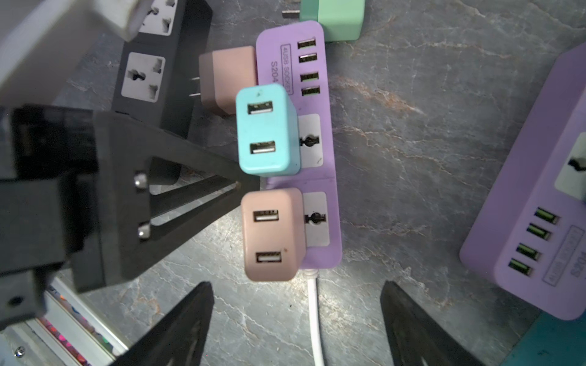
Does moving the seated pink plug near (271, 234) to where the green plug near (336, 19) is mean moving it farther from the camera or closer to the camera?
farther
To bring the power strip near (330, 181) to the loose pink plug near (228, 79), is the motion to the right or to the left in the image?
left
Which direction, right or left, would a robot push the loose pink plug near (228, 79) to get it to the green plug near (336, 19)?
right
